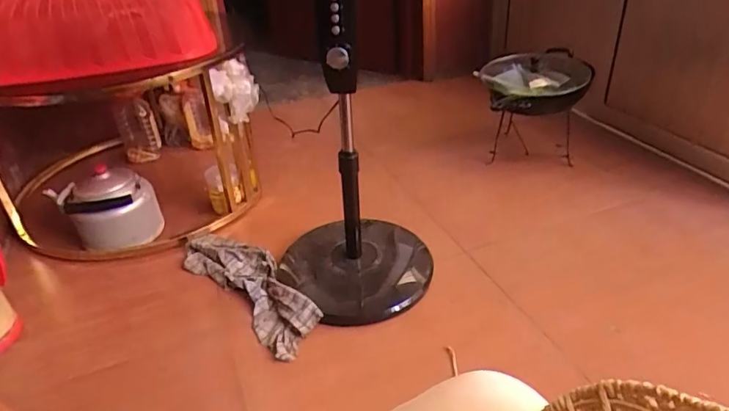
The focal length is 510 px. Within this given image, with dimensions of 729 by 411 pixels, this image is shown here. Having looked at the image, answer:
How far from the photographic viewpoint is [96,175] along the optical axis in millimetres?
1278

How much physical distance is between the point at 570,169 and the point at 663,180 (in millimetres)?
263

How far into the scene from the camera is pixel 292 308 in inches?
43.51

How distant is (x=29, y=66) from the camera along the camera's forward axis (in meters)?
1.05

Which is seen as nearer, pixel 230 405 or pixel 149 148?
pixel 230 405

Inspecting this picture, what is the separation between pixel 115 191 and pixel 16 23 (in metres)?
0.40

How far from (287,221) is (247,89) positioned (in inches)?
16.70

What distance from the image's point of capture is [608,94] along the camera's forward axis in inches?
68.81

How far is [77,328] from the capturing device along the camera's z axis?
3.773 feet

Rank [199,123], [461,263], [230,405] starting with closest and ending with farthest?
1. [230,405]
2. [461,263]
3. [199,123]

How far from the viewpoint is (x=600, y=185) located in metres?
1.44

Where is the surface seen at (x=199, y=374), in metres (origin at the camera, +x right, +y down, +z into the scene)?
(-0.325, 0.332, 1.004)

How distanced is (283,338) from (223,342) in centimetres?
12.3

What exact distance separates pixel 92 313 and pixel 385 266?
0.69 metres

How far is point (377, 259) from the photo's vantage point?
1.21 metres

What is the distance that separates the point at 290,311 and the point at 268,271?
0.18 metres

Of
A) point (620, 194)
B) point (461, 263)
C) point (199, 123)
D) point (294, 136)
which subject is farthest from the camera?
point (199, 123)

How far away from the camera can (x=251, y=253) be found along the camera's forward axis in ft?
4.24

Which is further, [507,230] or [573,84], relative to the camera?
[573,84]

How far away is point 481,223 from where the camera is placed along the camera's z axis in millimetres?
1344

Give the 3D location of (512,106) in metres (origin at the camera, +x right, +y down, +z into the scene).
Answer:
(0.446, -0.297, 1.543)

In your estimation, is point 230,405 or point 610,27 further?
point 610,27

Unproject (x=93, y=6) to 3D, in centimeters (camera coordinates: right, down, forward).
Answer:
(-53.3, -39.2, 100.6)
